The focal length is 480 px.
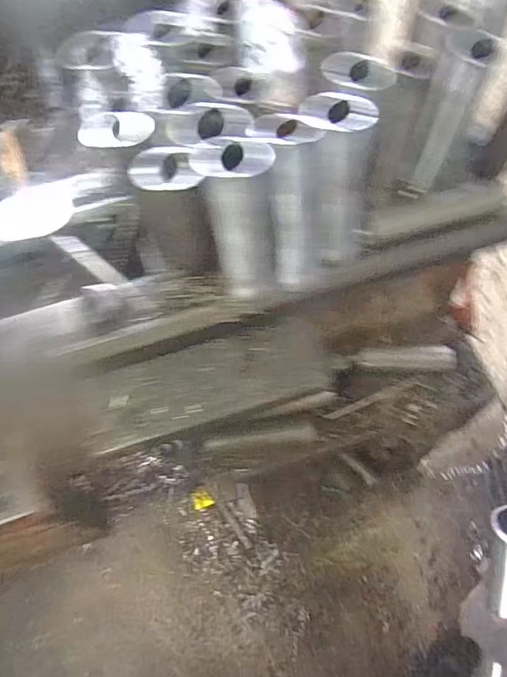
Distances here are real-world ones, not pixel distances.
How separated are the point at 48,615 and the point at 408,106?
135.2cm

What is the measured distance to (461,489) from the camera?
124.9cm

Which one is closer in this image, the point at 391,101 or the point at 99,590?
the point at 391,101

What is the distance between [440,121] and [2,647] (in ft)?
4.707

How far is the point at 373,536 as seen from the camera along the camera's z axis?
4.042 feet

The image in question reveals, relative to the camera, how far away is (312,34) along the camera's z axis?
1.765 feet

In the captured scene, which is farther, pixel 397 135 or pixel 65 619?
pixel 65 619

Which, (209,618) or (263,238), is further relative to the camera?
(209,618)

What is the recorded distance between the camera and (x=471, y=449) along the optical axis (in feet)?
4.292

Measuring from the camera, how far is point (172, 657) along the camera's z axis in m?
1.148

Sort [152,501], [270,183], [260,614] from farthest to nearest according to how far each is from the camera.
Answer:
[152,501], [260,614], [270,183]

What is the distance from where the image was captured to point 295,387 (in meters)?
0.645

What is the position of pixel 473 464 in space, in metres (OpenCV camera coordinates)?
(0.599, 0.343, 1.296)

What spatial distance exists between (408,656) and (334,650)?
0.579 ft

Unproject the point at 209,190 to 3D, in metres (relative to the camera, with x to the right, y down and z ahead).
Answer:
(-0.040, -0.137, 0.441)

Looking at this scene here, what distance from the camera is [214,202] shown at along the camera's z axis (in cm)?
45.7

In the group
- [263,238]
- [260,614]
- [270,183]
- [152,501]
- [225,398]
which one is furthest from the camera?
[152,501]

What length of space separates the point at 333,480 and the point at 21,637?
0.865 meters

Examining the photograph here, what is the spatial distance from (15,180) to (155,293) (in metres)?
0.286

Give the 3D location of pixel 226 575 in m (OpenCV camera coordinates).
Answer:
(-0.069, 0.600, 1.208)

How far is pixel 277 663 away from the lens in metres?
1.117

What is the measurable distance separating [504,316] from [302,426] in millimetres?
969

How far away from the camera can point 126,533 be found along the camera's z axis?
1.273 meters
